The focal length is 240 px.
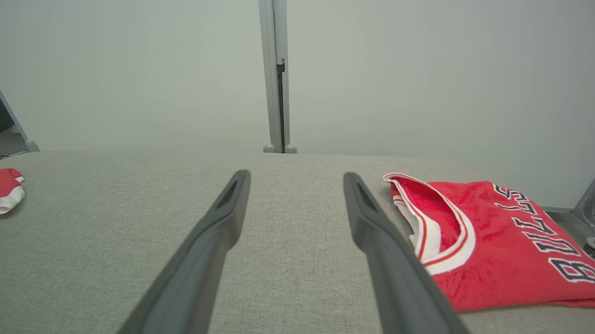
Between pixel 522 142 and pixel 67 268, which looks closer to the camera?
pixel 67 268

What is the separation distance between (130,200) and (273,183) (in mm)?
202

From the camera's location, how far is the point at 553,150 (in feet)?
2.156

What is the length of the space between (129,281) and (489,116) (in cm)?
84.9

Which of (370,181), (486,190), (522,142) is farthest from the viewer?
(522,142)

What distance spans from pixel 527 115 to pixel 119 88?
1.204 m

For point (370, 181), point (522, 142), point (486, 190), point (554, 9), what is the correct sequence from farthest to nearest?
point (522, 142) → point (554, 9) → point (370, 181) → point (486, 190)

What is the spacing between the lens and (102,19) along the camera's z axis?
627 mm

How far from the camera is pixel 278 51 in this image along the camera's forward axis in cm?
62.8

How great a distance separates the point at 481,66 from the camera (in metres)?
0.577

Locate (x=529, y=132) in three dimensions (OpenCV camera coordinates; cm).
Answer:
(66.3, -9.9, 64.3)

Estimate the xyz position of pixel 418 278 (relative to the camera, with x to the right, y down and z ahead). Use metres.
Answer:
(0.031, 0.029, 0.060)

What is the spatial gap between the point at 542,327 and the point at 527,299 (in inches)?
0.96

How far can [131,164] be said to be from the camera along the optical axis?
43.6 centimetres

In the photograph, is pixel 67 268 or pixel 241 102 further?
pixel 241 102

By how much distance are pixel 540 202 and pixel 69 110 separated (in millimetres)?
1638

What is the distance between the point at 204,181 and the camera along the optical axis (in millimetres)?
371

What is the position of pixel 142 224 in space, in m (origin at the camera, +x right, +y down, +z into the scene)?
(-0.192, 0.071, 0.290)

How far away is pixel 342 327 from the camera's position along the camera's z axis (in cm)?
19.3

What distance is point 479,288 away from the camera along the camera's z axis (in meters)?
0.201

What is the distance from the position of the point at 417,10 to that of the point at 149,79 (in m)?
0.754

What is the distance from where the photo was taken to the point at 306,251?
0.834ft
